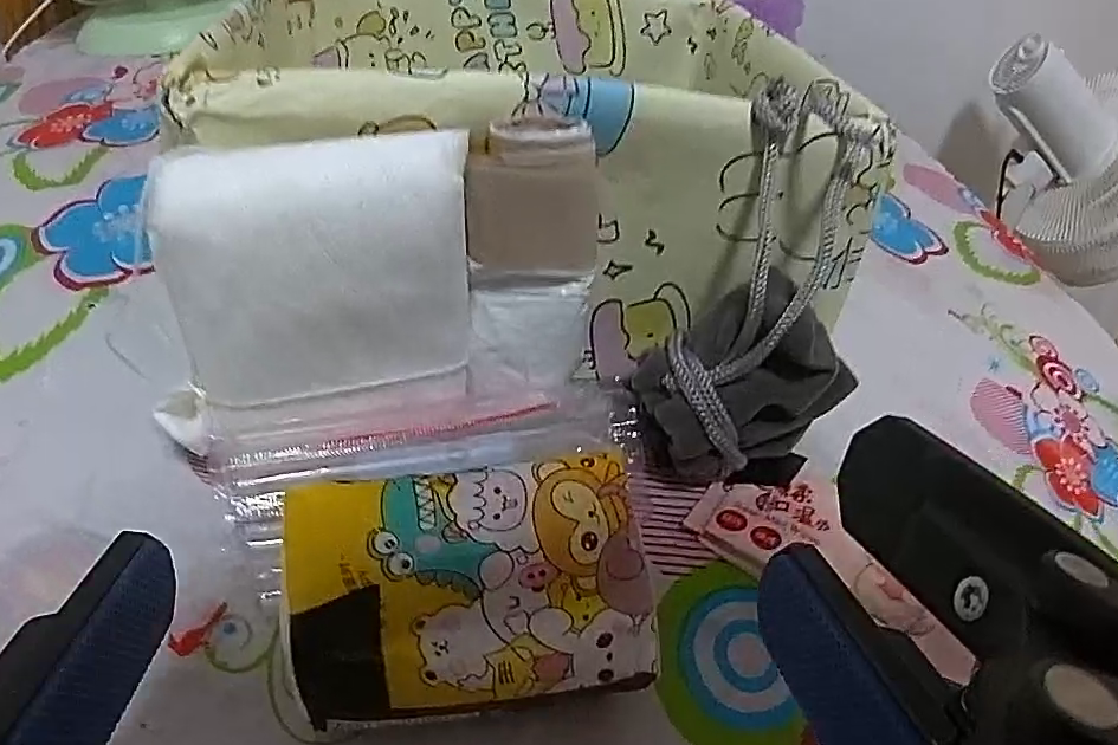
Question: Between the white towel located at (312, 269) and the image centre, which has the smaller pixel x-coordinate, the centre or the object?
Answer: the object

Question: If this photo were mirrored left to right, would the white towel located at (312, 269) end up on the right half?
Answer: yes

